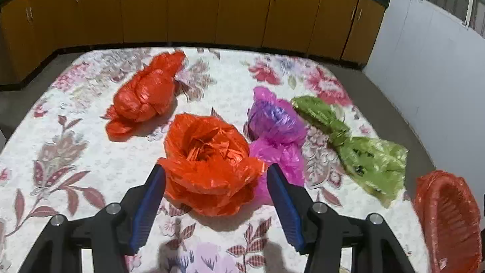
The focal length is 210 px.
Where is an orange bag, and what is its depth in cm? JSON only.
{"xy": [213, 175], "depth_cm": 13.1}
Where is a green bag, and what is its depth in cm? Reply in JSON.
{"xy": [374, 163], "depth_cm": 19.2}
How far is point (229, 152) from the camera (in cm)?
15.8
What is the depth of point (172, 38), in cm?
150.9
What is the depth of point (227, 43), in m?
1.56
